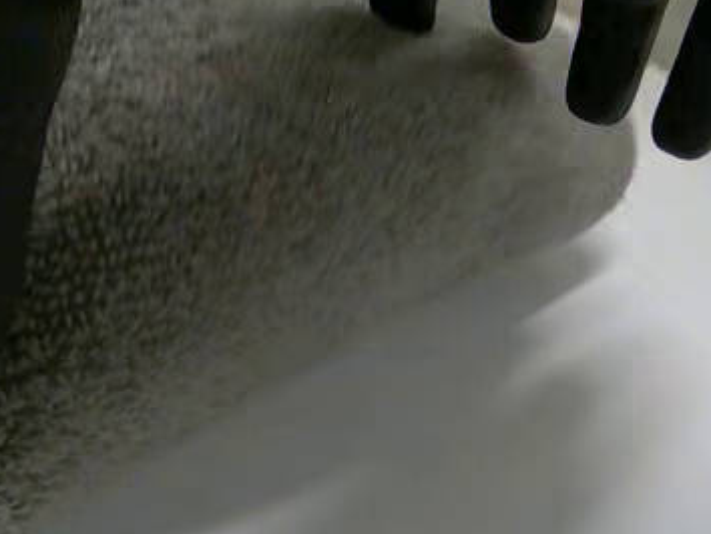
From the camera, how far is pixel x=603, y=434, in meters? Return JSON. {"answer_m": 0.254}
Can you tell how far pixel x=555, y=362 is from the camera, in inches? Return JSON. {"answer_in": 10.8}
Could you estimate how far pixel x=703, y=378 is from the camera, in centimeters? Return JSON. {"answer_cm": 28.6}
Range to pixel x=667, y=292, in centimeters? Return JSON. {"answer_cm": 32.1}
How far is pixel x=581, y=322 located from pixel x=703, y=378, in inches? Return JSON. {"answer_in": 1.9}
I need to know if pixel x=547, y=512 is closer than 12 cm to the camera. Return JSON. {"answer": false}
